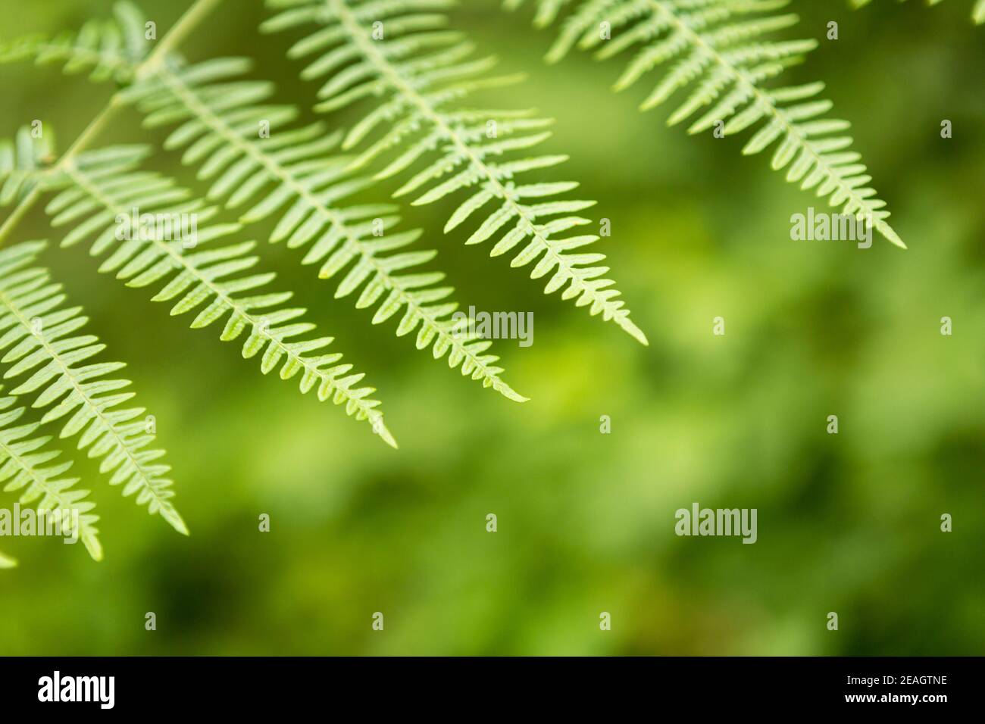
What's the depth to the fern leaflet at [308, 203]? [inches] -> 10.3 inches
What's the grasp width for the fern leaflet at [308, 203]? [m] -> 0.025 meters
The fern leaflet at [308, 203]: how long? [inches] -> 4.5 inches
